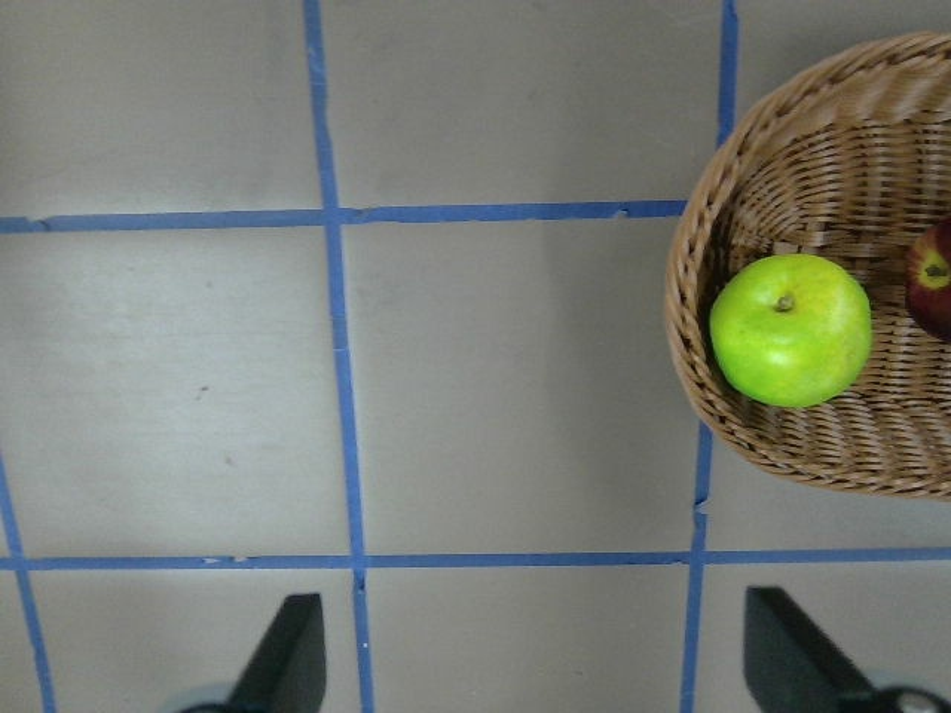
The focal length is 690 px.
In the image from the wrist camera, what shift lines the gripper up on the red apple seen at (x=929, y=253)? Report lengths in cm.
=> 23.7 cm right and 9.0 cm up
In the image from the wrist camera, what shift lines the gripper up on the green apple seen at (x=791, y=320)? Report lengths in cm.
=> 15.0 cm right and 5.4 cm up
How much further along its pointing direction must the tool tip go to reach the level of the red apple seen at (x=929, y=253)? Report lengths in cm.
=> Around 23.3 cm
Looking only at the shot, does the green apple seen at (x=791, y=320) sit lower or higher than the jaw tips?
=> Higher
